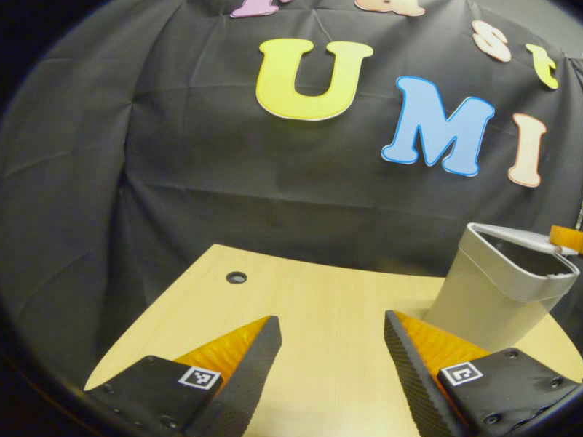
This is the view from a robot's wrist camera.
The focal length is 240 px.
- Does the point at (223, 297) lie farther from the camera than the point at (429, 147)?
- No
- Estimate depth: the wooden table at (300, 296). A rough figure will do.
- Along the camera's viewing axis, the wooden table at (300, 296) is 55 cm out.
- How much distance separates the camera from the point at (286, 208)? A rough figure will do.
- The depth of the point at (286, 208) is 74 cm.
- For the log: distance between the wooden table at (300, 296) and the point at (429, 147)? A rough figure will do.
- The distance separating the wooden table at (300, 296) and the point at (429, 147) is roughly 62 cm.
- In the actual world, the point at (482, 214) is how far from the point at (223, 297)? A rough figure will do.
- The segment joining the point at (482, 214) and the point at (223, 297) has a length of 90 cm.
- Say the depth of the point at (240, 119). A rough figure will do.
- In this image, the depth of the point at (240, 119) is roughly 66 cm.
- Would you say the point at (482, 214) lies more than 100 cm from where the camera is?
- No
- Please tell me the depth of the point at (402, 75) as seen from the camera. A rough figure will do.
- Judging by eye, the point at (402, 75) is 53 cm from the camera.
